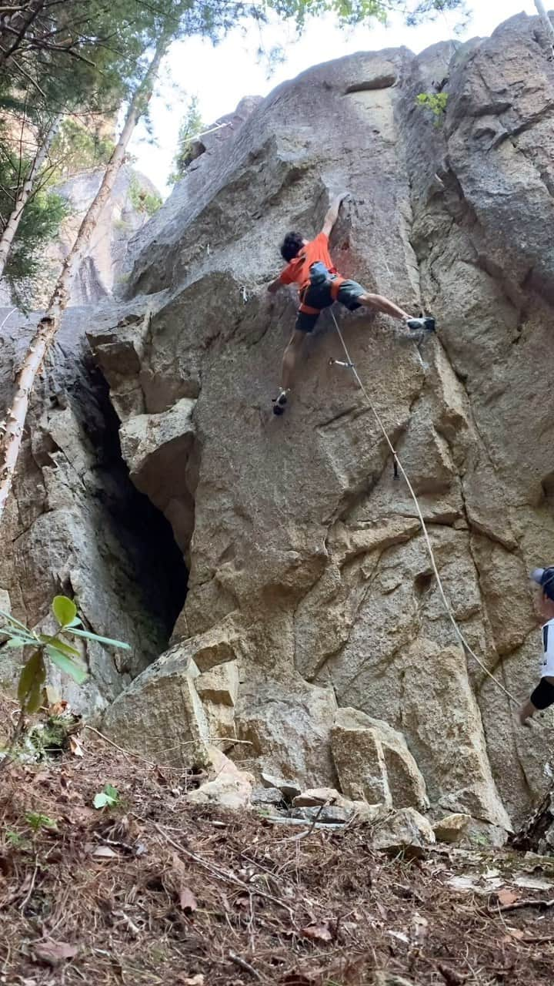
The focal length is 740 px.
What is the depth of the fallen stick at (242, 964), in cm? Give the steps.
Edge pixels: (228, 953), (261, 979)
Real size ≈ 13.3 cm
Apparent size = √((261 − 228)² + (979 − 953)²) = 42 px
Distance from the camera = focal length × real size / apparent size = 740 × 13.3 / 42 = 234.3 cm
